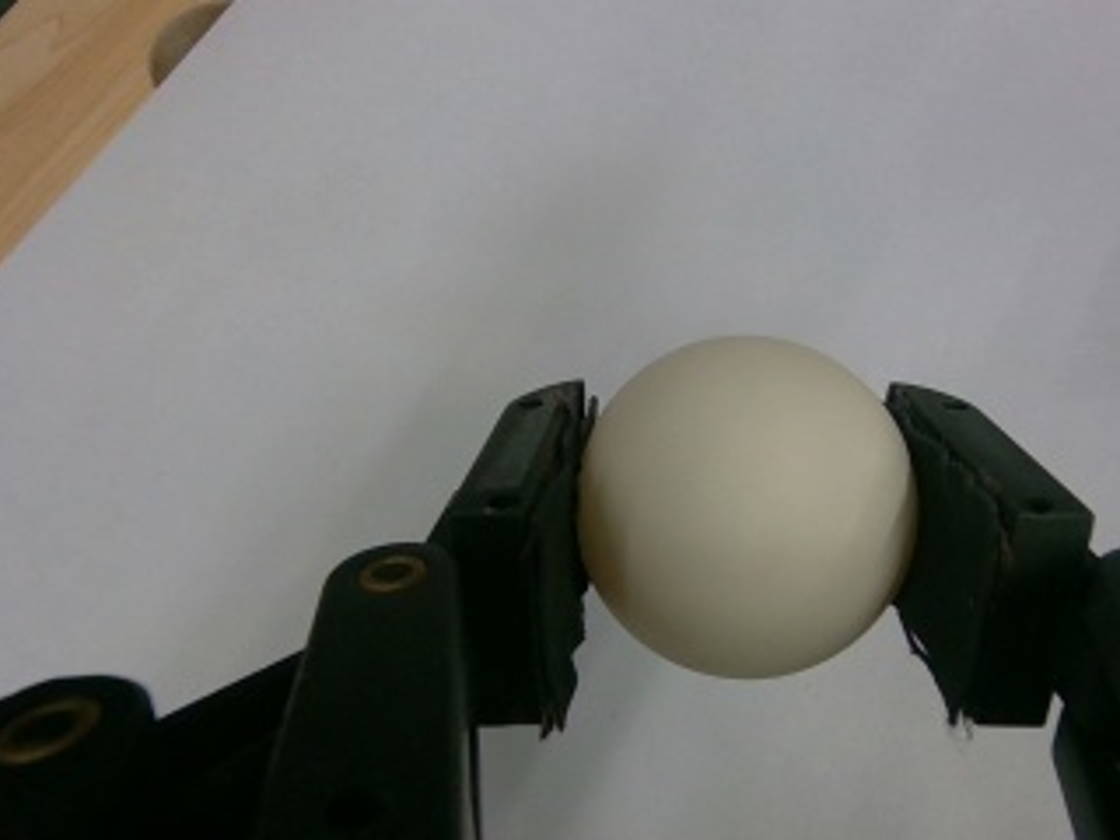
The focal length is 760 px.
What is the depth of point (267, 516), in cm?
21.7
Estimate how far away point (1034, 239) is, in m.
0.24
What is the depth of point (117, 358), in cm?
23.2
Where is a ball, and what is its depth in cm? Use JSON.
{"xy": [743, 481], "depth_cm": 8.0}
